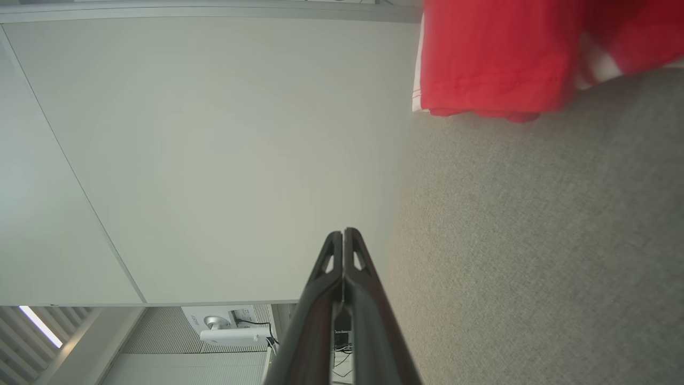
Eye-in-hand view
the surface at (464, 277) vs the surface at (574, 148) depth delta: 9.7 cm.
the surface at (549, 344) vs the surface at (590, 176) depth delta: 2.5 cm.
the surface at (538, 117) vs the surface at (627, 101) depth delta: 4.5 cm.
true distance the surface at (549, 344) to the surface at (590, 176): 9.9 cm.
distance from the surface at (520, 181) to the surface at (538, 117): 3.9 cm.
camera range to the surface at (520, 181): 16.8 cm.
